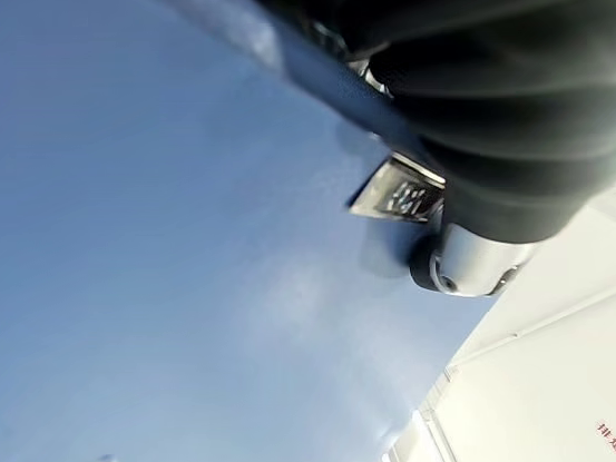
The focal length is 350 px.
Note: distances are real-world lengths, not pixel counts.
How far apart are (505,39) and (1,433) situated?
119 millimetres

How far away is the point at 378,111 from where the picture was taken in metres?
0.076

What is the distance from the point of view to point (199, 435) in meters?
0.106

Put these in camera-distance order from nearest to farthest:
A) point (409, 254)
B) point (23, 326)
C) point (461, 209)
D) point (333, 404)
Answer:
point (23, 326) < point (461, 209) < point (409, 254) < point (333, 404)

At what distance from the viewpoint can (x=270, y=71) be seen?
2.40 inches

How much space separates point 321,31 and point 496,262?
6.8 centimetres

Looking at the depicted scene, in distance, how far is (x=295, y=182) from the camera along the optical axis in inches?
2.89

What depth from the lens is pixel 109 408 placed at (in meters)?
0.082

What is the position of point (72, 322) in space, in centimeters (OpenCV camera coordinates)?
(-4.5, 1.7, 6.7)

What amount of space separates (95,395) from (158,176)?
54mm

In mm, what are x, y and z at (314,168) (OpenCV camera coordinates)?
(1, -13, 74)

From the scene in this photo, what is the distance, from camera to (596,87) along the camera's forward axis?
0.050 meters

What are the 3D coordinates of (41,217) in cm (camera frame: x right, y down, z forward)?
(-4.3, -0.2, 5.7)

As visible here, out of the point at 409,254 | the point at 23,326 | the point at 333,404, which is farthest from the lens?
the point at 333,404

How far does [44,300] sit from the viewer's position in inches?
2.45

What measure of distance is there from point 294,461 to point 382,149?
0.458 ft

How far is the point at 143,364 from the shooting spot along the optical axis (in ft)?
0.262

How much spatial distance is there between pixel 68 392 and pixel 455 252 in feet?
0.320

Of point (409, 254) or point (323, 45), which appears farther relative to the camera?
point (409, 254)

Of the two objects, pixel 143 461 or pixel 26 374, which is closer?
pixel 26 374

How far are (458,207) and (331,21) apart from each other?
0.162 feet

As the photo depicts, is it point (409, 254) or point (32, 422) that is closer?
point (32, 422)

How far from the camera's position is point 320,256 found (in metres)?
0.091
